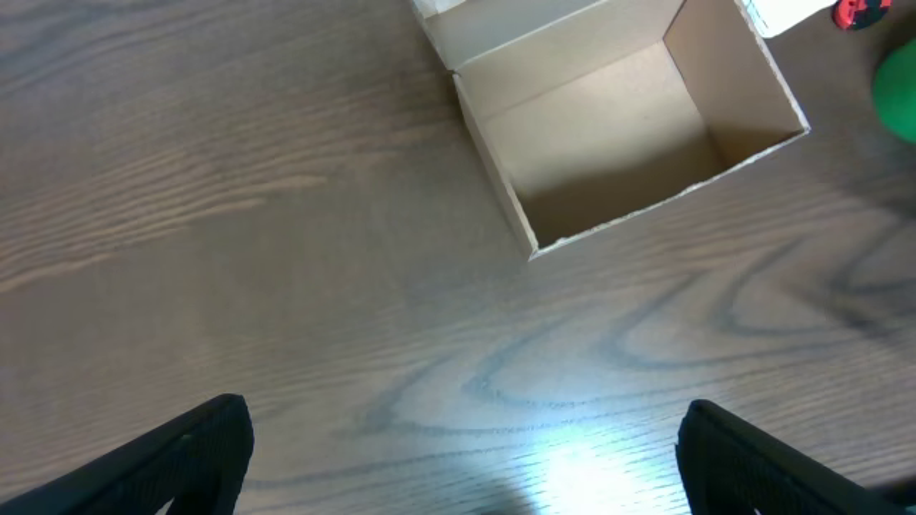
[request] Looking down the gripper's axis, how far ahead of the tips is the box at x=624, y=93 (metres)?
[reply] approx. 0.354 metres
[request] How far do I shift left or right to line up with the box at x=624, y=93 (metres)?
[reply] right by 0.142 metres
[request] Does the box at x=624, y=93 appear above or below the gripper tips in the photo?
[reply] above
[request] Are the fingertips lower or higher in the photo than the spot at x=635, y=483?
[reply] higher
